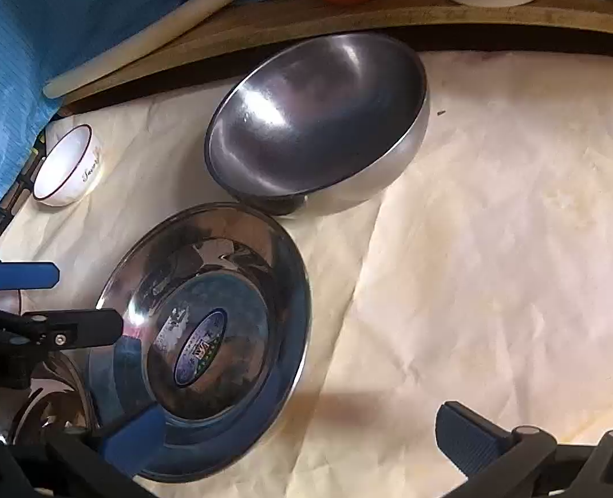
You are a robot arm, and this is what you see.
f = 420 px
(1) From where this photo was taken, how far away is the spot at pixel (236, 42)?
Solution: ~0.262 m
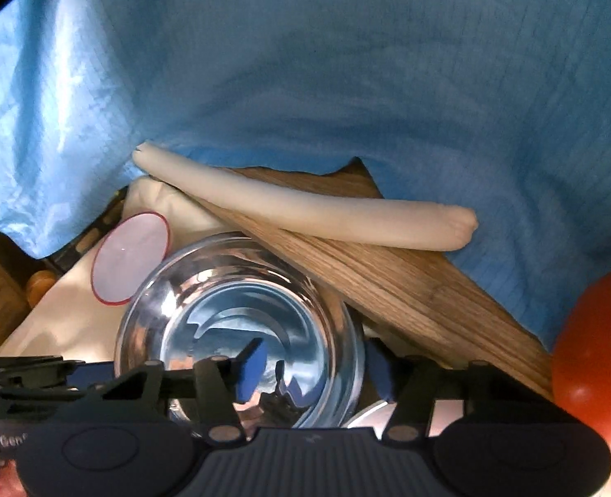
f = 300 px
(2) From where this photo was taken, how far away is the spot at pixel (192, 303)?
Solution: ~0.181 m
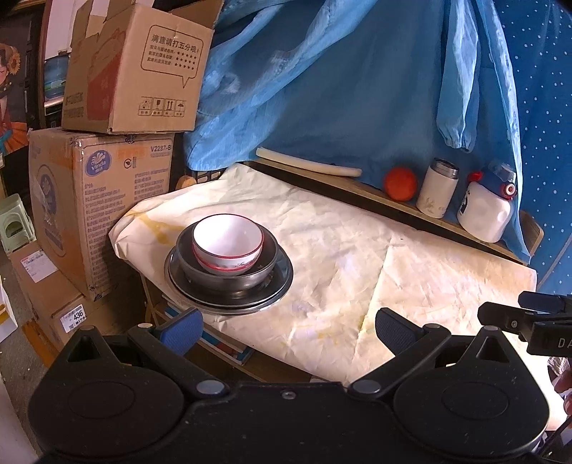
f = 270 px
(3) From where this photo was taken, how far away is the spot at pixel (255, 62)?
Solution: ~0.380 m
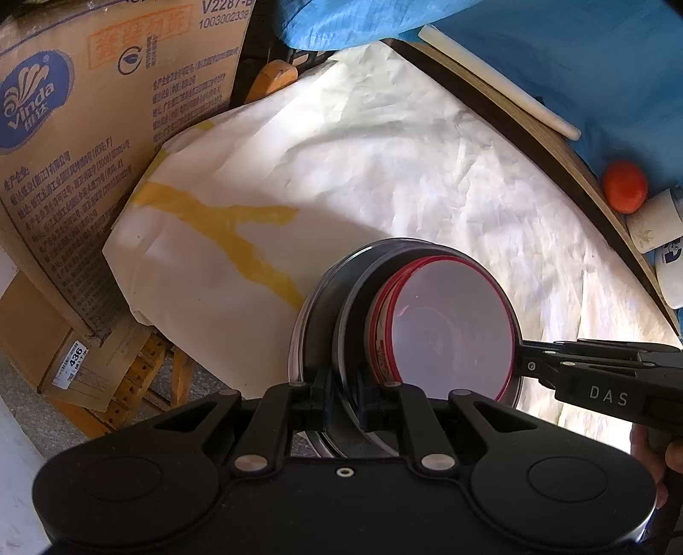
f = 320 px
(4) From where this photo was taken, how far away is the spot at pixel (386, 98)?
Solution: ~0.304 m
